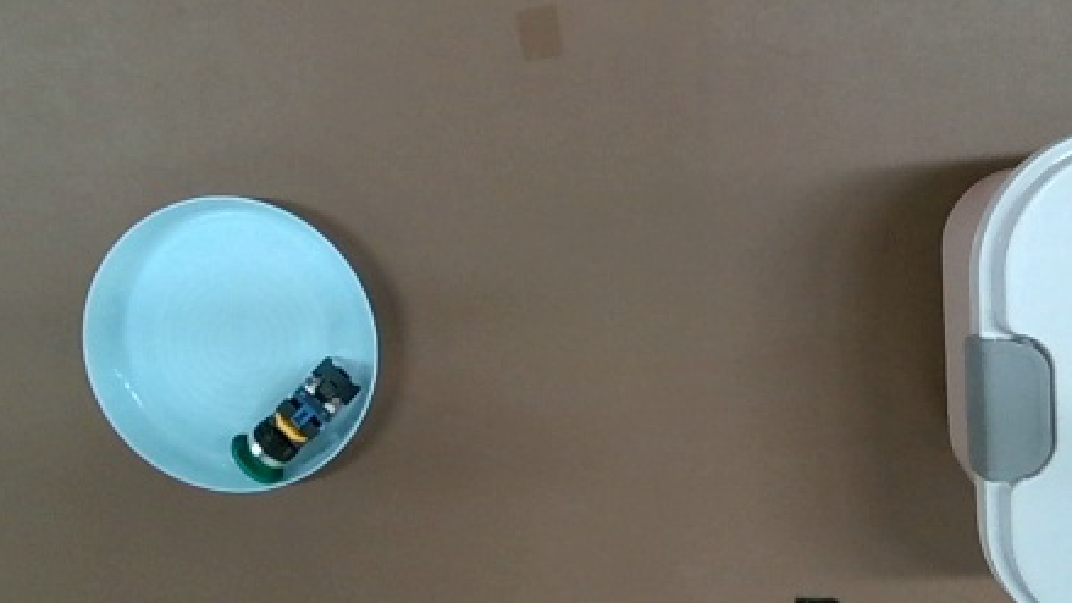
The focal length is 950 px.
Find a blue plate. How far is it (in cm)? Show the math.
Position in the image: (220, 299)
Edge pixels: (84, 345), (377, 345)
Size in pixels = 377 - 84 = 293 px
Actual size: about 18.4 cm
Distance from the camera = focal length * actual size / size in pixels = 950 * 18.4 / 293 = 59.7 cm
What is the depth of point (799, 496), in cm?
58.5
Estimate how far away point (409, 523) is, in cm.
60.3
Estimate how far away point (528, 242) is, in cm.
57.5
